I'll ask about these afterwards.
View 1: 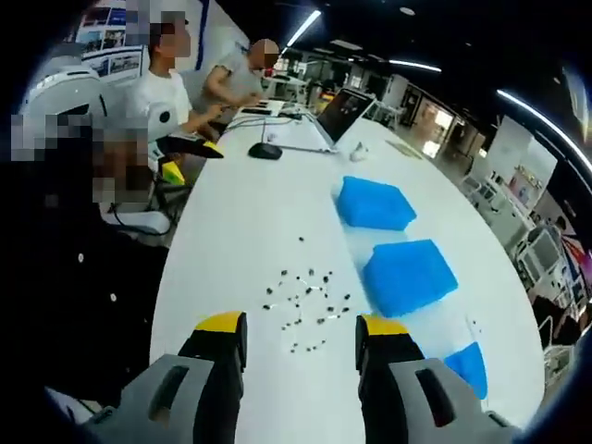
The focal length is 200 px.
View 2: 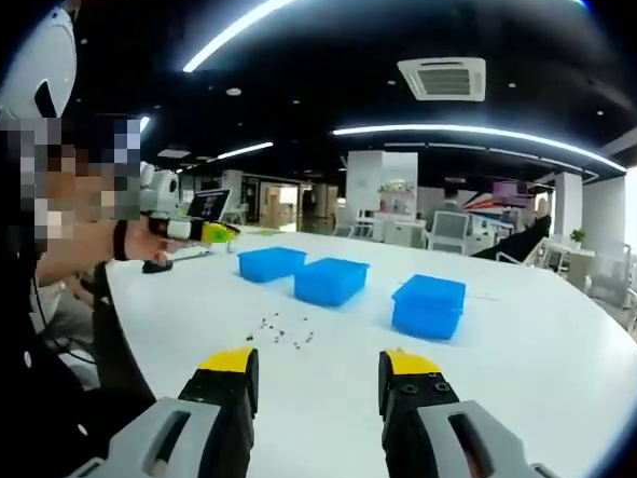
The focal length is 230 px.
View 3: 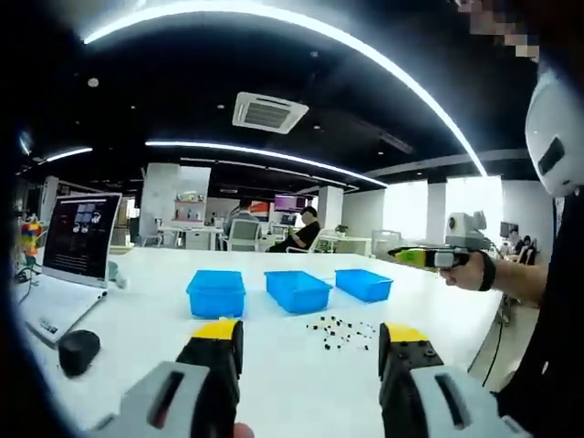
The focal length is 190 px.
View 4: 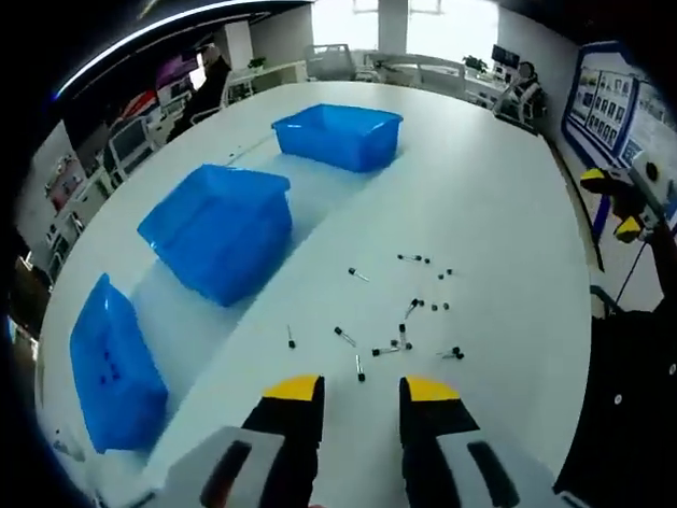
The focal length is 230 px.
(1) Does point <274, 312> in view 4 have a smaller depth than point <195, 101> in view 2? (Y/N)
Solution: Y.
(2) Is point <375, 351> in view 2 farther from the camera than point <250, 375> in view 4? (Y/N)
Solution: Y.
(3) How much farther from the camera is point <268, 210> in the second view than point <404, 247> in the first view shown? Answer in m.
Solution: 4.36 m.
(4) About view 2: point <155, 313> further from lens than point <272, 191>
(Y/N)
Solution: N.
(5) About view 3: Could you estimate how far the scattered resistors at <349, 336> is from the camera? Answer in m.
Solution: 0.31 m.
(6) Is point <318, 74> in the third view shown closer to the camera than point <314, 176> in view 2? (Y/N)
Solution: Y.
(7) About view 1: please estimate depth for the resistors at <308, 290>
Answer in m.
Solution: 0.28 m.
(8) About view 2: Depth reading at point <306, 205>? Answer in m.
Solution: 4.58 m.
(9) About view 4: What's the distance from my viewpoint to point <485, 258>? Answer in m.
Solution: 0.18 m.
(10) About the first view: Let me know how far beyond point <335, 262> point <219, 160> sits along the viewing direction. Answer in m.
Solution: 0.17 m.
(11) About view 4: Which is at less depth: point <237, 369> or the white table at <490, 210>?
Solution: Point <237, 369>.
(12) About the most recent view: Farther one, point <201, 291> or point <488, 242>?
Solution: Point <488, 242>.
